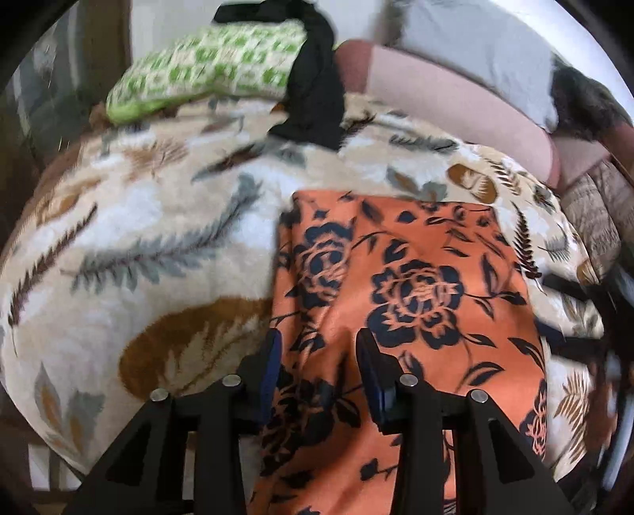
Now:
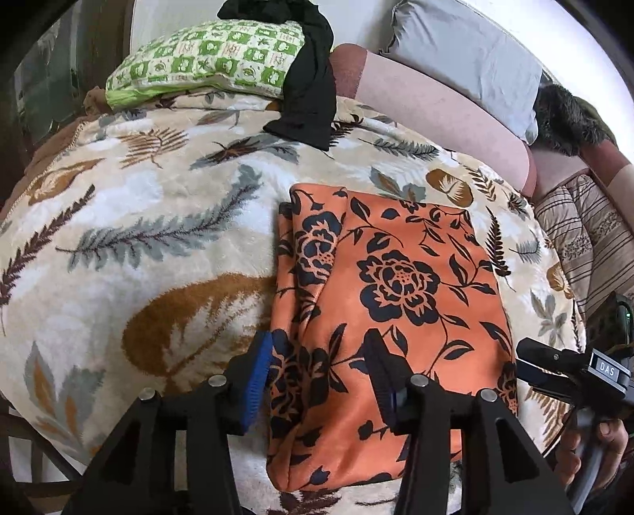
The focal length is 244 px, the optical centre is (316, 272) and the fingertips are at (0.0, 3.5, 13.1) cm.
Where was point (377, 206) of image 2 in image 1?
[391, 210]
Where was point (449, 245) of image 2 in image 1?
[478, 244]
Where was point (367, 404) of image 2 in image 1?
[373, 441]
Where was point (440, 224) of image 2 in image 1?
[465, 223]
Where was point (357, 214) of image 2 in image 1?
[369, 219]
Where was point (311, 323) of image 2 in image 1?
[313, 352]
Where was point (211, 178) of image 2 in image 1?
[209, 190]
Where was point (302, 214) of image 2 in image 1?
[304, 224]
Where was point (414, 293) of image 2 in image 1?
[433, 311]
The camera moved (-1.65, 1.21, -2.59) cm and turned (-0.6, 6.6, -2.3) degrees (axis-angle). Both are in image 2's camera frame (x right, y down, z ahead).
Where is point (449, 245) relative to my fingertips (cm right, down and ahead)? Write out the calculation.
Match in image 1: (478, 244)
Lens distortion: too large to triangulate
Estimated depth ≈ 22.7 cm
Right of the camera ≈ 13.9 cm
Down from the camera ≈ -2.9 cm
Offset = (right, down, depth) - fingertips = (13.9, -2.9, 22.7) - (0.0, 3.5, 13.1) = (13.9, -6.4, 9.6) cm
Between the fingers? no
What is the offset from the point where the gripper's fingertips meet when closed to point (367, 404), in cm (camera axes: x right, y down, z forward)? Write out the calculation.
Match in image 1: (373, 441)
Lens distortion: too large to triangulate
Estimated depth ≈ 12.3 cm
Right of the camera ≈ 2.9 cm
Down from the camera ≈ 7.5 cm
Offset = (right, down, depth) - fingertips = (2.9, 7.5, 12.3) - (0.0, 3.5, 13.1) = (2.9, 4.0, -0.8) cm
Between the fingers? no
